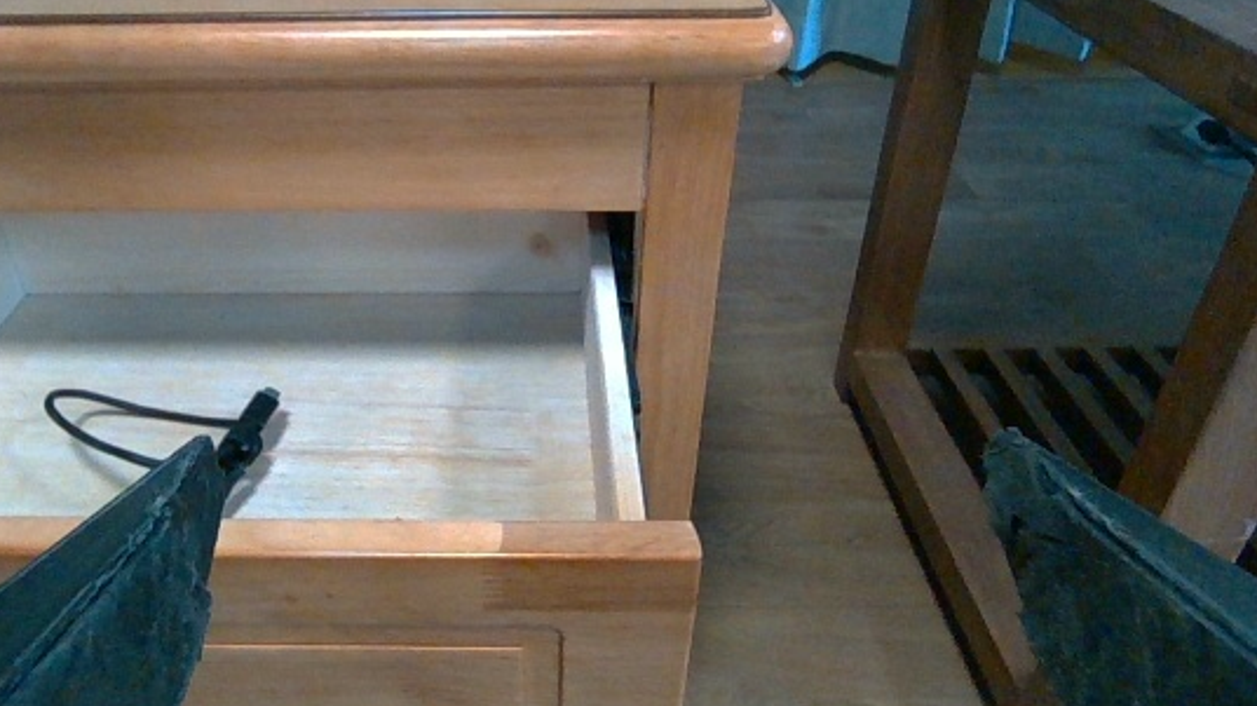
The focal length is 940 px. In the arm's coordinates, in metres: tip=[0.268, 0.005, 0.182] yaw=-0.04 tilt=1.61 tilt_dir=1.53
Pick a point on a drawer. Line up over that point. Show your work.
Drawer: pixel (348, 559)
Where the gripper would land: below the image
Gap right in the image ≈ -0.057 m
Gap up in the image ≈ 0.111 m
Image right, in the arm's axes = (cos(yaw), sin(yaw)) = (cos(-0.04), sin(-0.04)) = (0.999, -0.040)
Image up, in the arm's axes = (-sin(yaw), cos(yaw)) = (0.040, 0.999)
Move = gap right * image right + gap up * image up = -0.057 * (0.999, -0.040) + 0.111 * (0.040, 0.999) = (-0.053, 0.113) m
Goal = tip + move = (0.268, 0.005) + (-0.053, 0.113) = (0.215, 0.118) m
Length of the move = sqrt((-0.053)^2 + 0.113^2) = 0.125 m
Lined up to begin with (within 0.02 m)? 0.125 >= 0.02, so no
